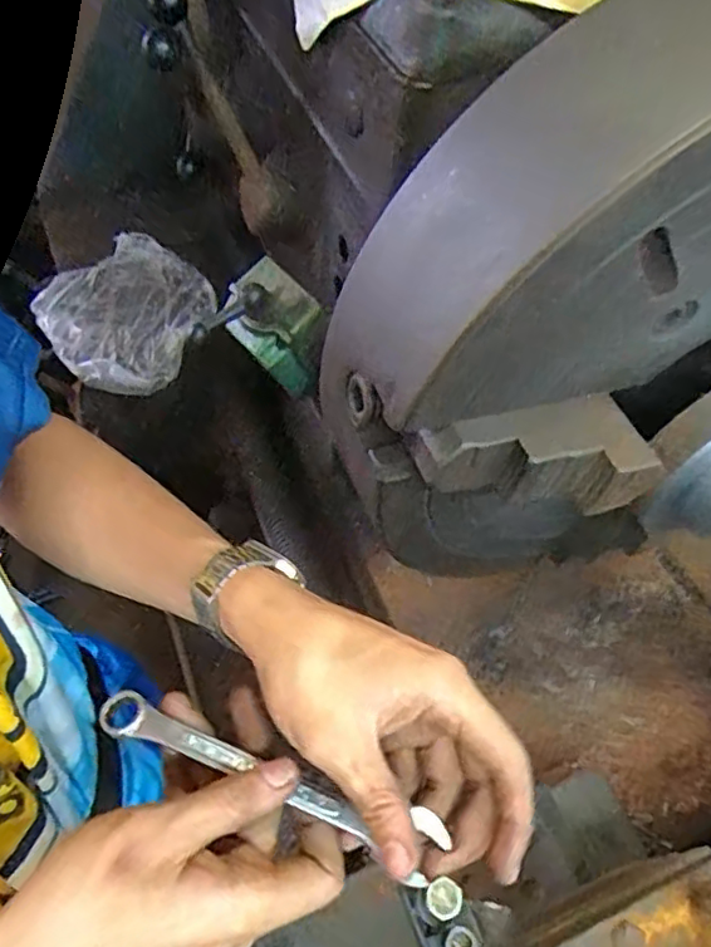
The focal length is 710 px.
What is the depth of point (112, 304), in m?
0.874
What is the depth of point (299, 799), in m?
0.304
